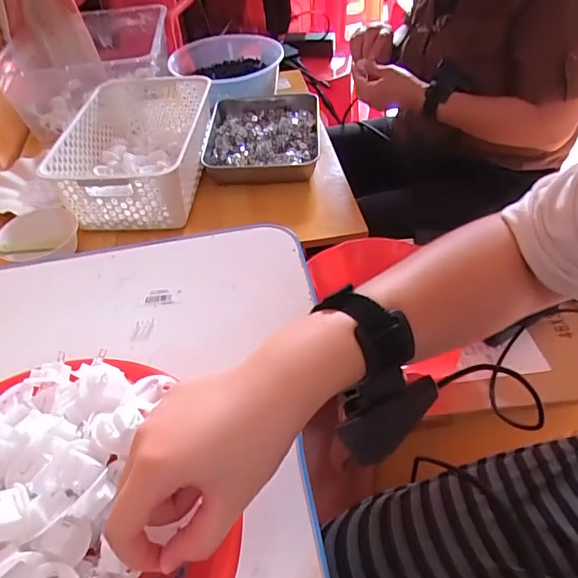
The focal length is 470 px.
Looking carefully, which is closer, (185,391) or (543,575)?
(185,391)

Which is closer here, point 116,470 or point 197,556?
point 197,556

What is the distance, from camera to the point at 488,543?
0.349 meters

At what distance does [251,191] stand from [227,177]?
4.7 cm

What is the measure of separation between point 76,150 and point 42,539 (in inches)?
26.65

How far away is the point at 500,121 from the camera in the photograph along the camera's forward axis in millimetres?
762

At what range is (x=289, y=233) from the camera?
19.70 inches

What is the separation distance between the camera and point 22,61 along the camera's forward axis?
1067mm

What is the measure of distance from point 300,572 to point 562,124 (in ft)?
2.438

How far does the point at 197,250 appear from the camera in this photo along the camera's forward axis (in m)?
0.496

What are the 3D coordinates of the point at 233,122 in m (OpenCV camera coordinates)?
(-0.108, -0.324, 0.926)

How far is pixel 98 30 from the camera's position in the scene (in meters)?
1.141

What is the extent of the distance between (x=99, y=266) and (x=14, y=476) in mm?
247

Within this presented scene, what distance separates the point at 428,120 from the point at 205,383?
0.701 meters

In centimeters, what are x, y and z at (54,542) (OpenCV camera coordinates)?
(-12.8, 13.8, 25.9)

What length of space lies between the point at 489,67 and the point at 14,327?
79.2 centimetres

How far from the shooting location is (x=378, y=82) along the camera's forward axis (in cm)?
80.8

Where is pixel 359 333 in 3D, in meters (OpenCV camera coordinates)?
(0.041, 0.025, 0.272)

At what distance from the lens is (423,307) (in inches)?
12.04

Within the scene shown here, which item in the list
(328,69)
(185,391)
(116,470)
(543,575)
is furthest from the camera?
(328,69)

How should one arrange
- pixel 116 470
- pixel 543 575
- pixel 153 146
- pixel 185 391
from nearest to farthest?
pixel 185 391 < pixel 116 470 < pixel 543 575 < pixel 153 146

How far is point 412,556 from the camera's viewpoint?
0.351 m

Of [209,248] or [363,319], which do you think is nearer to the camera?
[363,319]
